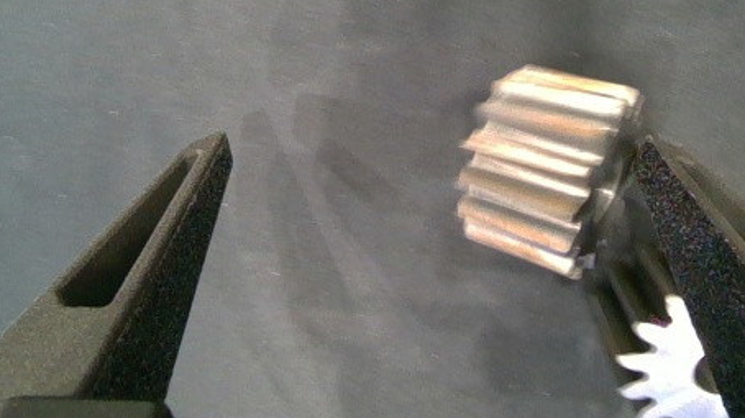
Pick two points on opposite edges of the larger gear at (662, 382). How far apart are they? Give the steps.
Physical size ≈ 1.9 cm
Opposite edges: (624, 396), (698, 369)
Size in pixels = √((698 − 624)² + (396 − 369)²) = 79 px
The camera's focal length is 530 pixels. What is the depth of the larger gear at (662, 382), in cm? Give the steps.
Distance = focal length × physical size ÷ size in pixels = 530 × 1.9 ÷ 79 = 12.7 cm
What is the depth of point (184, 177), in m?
0.11
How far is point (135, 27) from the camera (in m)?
0.15
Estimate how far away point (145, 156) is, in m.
0.16
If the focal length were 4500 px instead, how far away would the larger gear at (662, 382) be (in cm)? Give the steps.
Distance = focal length × physical size ÷ size in pixels = 4500 × 1.9 ÷ 79 = 108.2 cm
